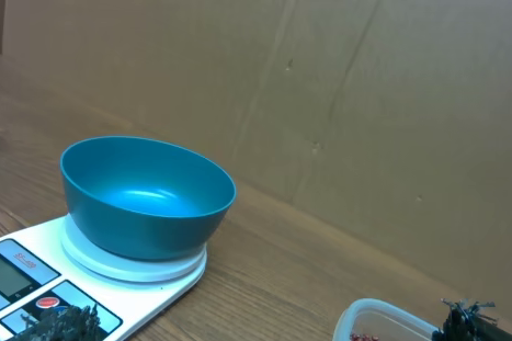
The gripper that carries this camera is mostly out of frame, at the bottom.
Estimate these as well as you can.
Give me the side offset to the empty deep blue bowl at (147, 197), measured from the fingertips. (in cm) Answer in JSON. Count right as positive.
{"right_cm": -14.8}
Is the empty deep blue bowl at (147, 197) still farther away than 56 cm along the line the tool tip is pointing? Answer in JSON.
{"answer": false}
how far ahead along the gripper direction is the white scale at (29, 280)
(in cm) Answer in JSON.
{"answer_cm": 16.1}
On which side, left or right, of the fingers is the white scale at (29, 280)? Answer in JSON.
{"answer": "left"}
